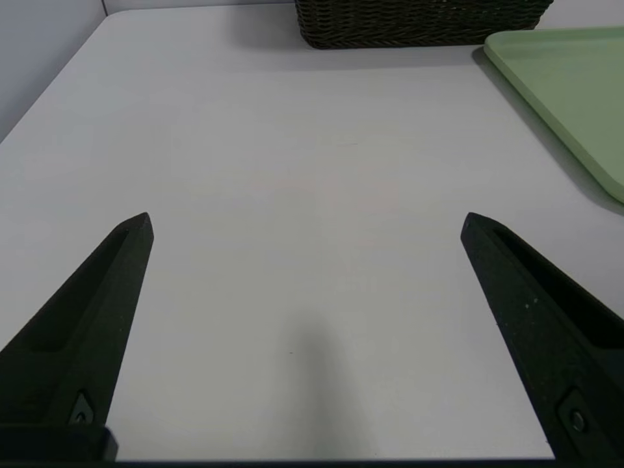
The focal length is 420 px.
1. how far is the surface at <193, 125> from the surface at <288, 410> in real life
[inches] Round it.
10in
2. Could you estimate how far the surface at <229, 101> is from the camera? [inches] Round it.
14in
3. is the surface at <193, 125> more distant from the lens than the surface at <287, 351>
yep
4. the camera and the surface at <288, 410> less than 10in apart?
yep
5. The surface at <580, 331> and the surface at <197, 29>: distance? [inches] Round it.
20in
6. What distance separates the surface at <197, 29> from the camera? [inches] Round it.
19in
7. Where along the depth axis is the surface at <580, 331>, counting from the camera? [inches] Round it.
3in
